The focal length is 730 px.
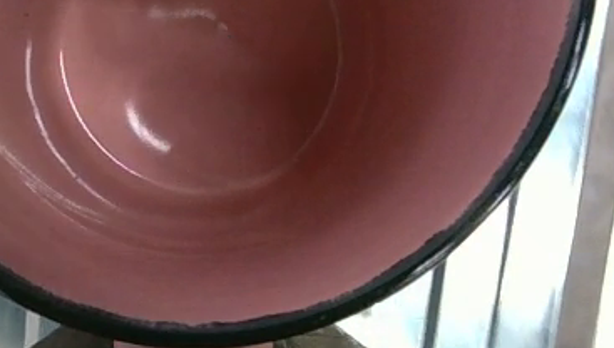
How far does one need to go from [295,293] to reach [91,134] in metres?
0.067

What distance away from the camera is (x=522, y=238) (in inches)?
11.02

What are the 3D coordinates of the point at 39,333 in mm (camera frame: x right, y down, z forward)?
(-104, 62, 269)

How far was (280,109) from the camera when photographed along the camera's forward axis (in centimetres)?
14.8

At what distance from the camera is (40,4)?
130 millimetres

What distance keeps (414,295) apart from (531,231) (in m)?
0.048

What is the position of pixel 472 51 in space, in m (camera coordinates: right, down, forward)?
(0.022, -0.017, 0.102)

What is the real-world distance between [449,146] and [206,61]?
0.065 m

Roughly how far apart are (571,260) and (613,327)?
1.18 inches

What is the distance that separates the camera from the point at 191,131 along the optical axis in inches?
5.73

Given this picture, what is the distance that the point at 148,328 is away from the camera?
83 mm

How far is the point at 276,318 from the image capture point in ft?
0.278

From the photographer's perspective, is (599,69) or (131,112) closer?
(131,112)

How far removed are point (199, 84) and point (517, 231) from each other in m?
0.170

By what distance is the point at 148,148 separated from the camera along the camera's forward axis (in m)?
0.143

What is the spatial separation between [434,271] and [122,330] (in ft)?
0.686

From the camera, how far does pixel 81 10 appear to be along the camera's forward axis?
139 mm

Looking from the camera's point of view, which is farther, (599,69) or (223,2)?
(599,69)

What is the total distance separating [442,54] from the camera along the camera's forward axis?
0.110m

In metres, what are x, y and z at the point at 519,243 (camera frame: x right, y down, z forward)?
(0.077, 0.026, 0.280)
